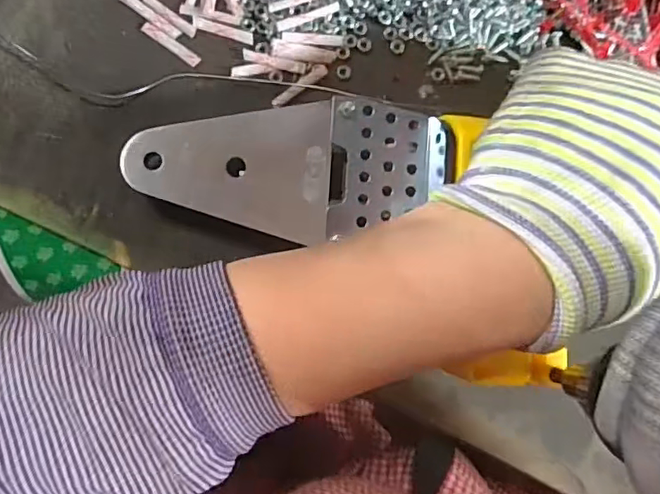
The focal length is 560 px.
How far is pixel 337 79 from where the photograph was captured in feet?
0.921

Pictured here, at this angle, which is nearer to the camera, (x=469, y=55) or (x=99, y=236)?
(x=99, y=236)

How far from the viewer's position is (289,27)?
0.274m

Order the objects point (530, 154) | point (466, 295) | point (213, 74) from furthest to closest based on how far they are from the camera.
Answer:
point (213, 74) > point (530, 154) > point (466, 295)

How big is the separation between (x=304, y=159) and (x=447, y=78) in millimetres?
95

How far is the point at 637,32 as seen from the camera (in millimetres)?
297

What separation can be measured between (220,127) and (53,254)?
10.3cm

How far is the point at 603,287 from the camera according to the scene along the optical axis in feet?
0.641

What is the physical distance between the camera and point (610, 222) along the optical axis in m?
0.196

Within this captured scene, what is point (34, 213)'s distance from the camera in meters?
0.255

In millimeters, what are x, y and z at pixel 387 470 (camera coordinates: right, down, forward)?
(32, 129, 344)

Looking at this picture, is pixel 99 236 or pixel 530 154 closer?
pixel 530 154

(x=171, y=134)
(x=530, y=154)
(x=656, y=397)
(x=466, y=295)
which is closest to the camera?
(x=656, y=397)

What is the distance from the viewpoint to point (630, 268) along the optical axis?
198 mm

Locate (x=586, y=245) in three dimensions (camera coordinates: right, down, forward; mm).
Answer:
(82, -1, 193)

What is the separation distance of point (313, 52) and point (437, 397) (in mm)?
180

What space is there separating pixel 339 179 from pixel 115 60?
5.07 inches

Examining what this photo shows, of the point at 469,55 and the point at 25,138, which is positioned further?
the point at 469,55

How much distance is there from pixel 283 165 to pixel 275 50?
6.7 cm

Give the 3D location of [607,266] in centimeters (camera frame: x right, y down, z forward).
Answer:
(9.0, 0.5, 19.5)

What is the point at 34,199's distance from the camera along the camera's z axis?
25.4cm

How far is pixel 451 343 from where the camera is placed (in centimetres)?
19.1

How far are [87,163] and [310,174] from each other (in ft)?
0.359
